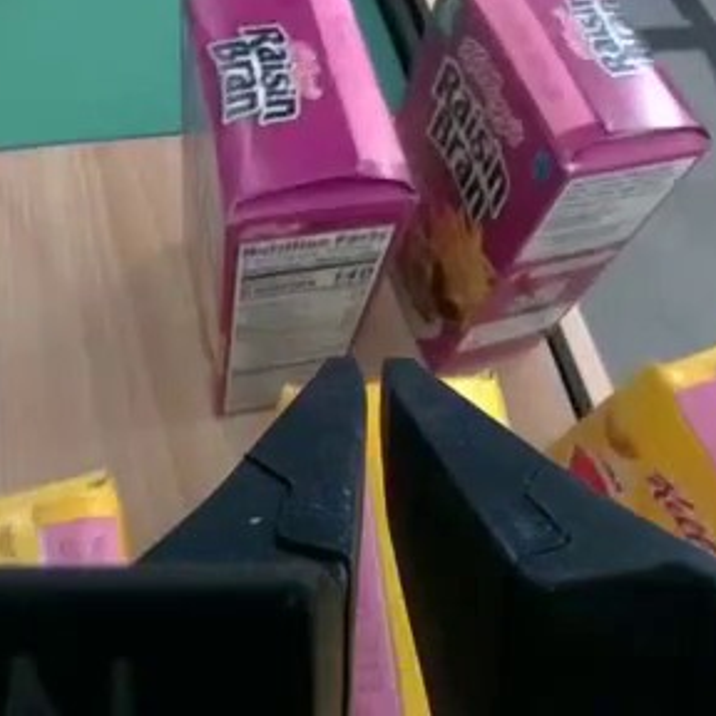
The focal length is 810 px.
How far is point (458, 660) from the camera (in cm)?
7.1
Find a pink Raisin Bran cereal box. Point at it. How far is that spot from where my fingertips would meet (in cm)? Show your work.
Where the fingertips would meet: pixel (392, 402), depth ≈ 10.9 cm
Pink Raisin Bran cereal box: pixel (550, 133), depth ≈ 18.8 cm
Forward = object depth - fingertip depth = 18.8 - 10.9 = 7.9 cm
Right of the fingertips ≈ 4.4 cm
Down from the fingertips ≈ -4.9 cm
Straight-line distance = sqrt(forward^2 + right^2 + down^2) = sqrt(7.9^2 + 4.4^2 + (-4.9)^2) = 10.3 cm
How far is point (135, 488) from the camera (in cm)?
25.4
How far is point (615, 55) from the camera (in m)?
0.20
